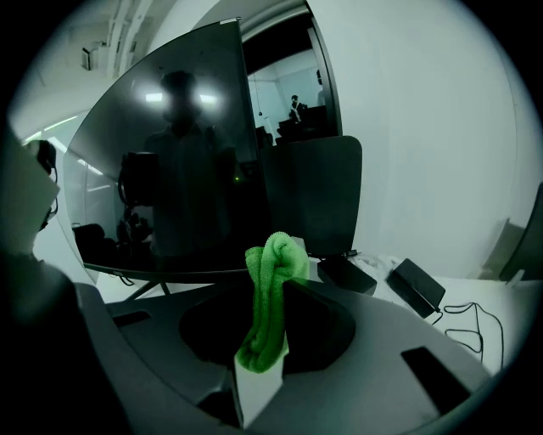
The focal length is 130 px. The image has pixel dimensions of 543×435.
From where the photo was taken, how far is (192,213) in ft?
0.43

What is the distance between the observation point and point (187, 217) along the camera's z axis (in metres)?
0.13

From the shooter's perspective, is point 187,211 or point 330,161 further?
point 330,161

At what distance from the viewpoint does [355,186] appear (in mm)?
175

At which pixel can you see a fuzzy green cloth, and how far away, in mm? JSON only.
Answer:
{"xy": [275, 255], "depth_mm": 96}

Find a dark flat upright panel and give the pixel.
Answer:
(314, 195)

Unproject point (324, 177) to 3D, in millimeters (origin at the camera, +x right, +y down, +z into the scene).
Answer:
(85, -59, 192)

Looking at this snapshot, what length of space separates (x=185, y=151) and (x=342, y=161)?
20.5 centimetres

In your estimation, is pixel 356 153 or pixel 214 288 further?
pixel 356 153

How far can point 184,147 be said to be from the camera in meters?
0.11

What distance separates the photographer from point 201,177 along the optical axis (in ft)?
0.40

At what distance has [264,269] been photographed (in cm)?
9.2

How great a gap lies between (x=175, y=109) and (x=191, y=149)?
0.06 metres

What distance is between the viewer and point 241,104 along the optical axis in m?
0.10

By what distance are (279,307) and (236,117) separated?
18.9 centimetres

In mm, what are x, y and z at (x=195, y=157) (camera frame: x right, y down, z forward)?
(-79, -59, 117)

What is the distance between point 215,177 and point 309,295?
13.2 cm

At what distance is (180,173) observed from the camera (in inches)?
4.69

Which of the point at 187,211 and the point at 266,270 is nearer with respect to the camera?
the point at 266,270
